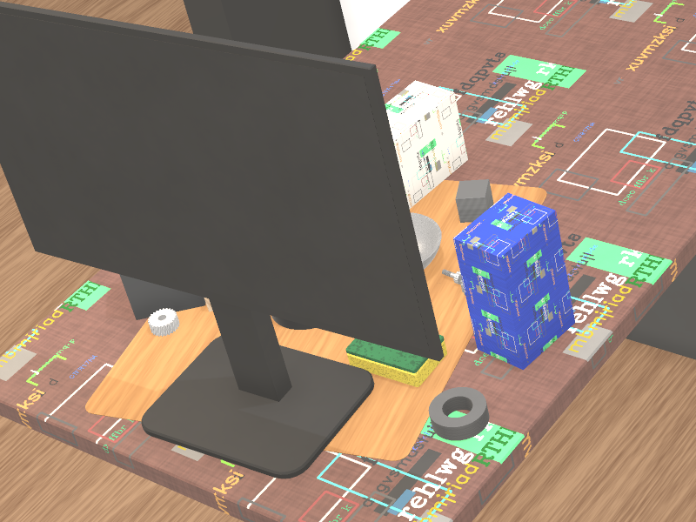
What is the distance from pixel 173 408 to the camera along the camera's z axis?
193.3 cm

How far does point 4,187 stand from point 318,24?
0.952 m

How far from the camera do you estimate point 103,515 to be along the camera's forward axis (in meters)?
3.086

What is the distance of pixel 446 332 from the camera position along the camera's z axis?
76.88 inches

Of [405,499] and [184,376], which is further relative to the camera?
[184,376]

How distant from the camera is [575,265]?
1.999 meters

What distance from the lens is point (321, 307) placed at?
68.42 inches

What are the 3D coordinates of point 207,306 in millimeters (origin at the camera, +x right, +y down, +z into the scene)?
(-164, 53, 2068)

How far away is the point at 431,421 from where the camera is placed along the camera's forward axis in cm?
183.1

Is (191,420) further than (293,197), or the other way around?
(191,420)

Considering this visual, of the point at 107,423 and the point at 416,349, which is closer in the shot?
the point at 416,349

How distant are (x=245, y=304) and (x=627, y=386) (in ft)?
4.579

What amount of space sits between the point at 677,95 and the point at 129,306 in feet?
2.394

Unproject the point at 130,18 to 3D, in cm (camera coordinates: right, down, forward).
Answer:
(-55.4, -61.6, 451.5)

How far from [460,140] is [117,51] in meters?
0.627

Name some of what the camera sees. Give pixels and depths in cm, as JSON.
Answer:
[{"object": "box", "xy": [515, 280], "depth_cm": 181.8}]

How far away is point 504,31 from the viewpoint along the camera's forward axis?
2431 millimetres

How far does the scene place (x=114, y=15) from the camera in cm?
454.8
